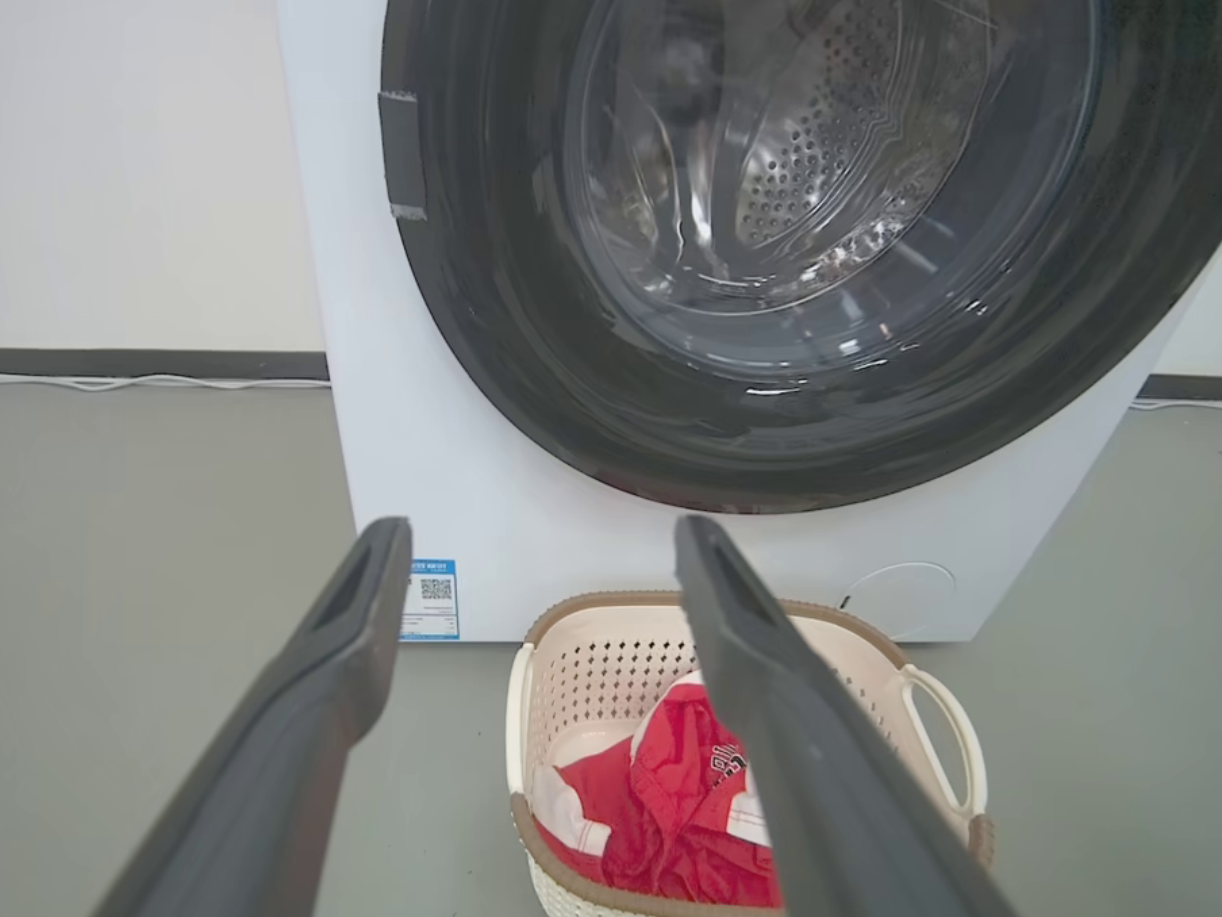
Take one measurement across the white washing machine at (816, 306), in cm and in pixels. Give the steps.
Actual size ~ 52.3 cm
Opposite edges: (322, 306), (1176, 306)
Size in pixels = 1176 - 322 = 854 px
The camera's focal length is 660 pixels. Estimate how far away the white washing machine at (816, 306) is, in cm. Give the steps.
Depth = focal length * actual size / size in pixels = 660 * 52.3 / 854 = 40.4 cm
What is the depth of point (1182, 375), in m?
0.981
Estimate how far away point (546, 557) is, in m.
0.557
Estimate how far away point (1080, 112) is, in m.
0.351
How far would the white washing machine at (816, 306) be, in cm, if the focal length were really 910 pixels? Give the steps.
Depth = focal length * actual size / size in pixels = 910 * 52.3 / 854 = 55.7 cm
